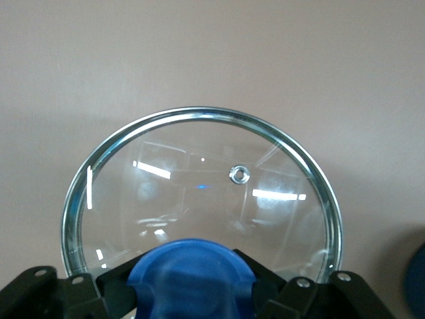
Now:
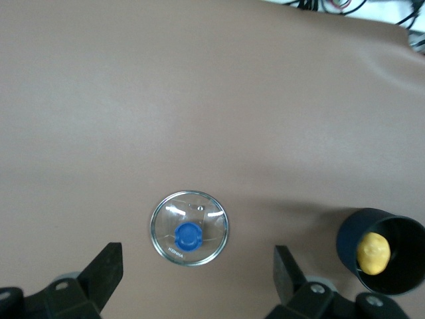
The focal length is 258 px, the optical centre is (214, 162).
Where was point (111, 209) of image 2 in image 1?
[41, 200]
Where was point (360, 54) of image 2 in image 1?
out of view
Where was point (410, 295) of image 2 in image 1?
out of view
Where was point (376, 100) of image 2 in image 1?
out of view
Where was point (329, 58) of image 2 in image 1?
out of view
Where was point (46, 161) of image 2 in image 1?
out of view
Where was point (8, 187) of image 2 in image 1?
out of view
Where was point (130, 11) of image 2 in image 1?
out of view
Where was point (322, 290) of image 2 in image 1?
on the gripper
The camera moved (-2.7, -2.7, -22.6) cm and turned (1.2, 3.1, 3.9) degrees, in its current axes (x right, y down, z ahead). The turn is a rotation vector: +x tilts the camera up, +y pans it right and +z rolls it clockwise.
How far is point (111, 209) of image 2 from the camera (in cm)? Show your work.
Match in image 1: (41, 200)
Lens distortion: small
Corrected for the turn = (41, 200) rotated by (-1.2, -3.1, -3.9) degrees = (23, 220)
Parallax in x = 23 - 111 = -88 px
Pixels from centre = 23 - 214 = -191 px
Depth = (focal length · move right - pixels from centre · move ahead) / parallax = (258 · (-2.7) - (-191) · (-22.6)) / (-88) = (-696.6 - 4316.6) / (-88) = -5013.2 / (-88) = 57.0 cm
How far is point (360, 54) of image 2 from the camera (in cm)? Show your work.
Match in image 1: out of view, so can't triangulate
Depth by eye ≈ 57.2 cm
